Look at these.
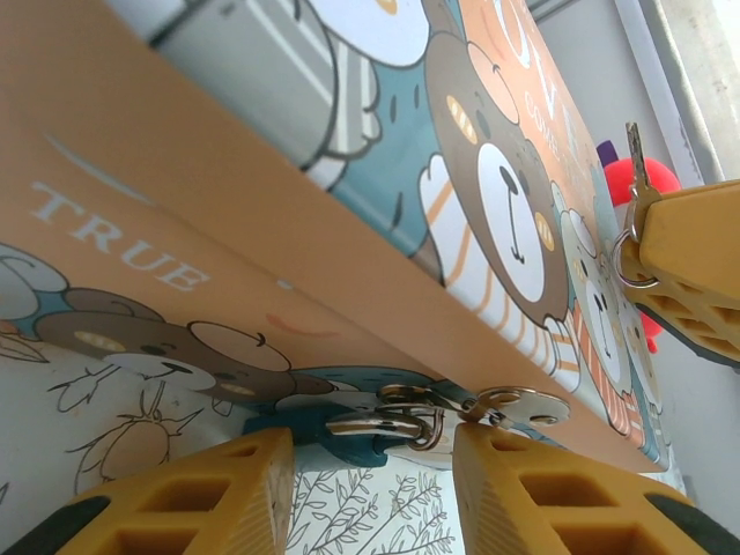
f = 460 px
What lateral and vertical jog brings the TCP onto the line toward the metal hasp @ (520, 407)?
2.4 cm right, 2.1 cm up

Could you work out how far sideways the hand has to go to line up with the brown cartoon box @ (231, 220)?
1.4 cm left

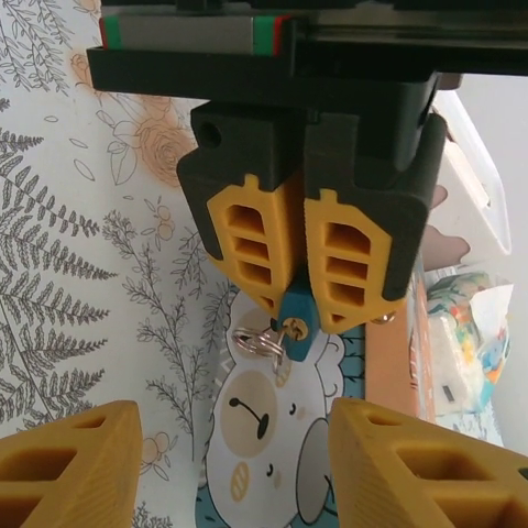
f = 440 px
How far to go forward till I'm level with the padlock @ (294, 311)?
4.1 cm

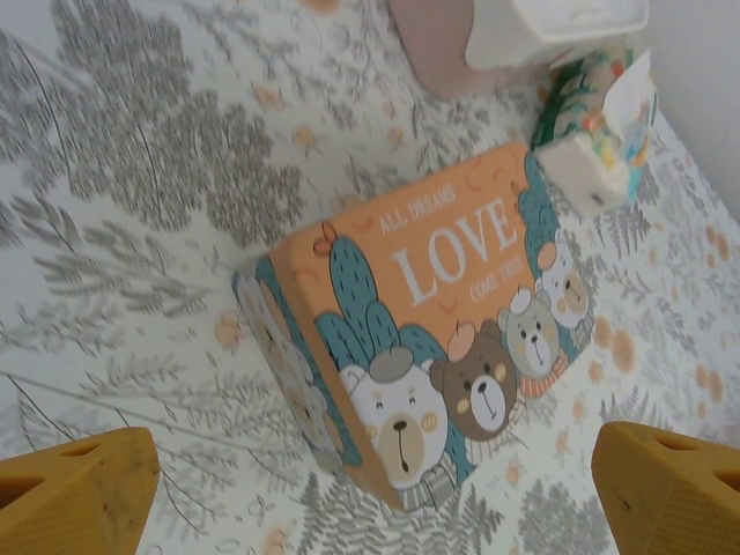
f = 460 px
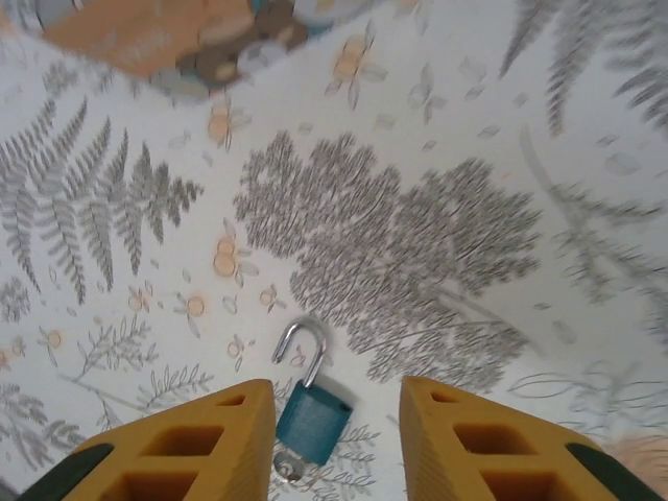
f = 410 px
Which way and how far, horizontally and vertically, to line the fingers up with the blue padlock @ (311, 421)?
1.0 cm left, 5.8 cm down

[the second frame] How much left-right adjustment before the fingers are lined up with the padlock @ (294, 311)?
1.8 cm right

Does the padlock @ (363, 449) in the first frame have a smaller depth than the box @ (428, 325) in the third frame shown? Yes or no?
yes

